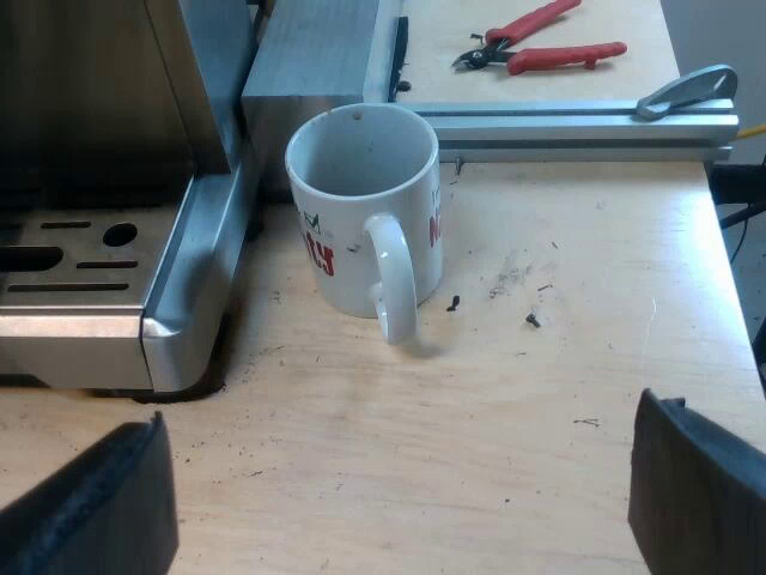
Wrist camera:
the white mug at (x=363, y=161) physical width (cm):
7.9
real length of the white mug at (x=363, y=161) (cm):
12.3
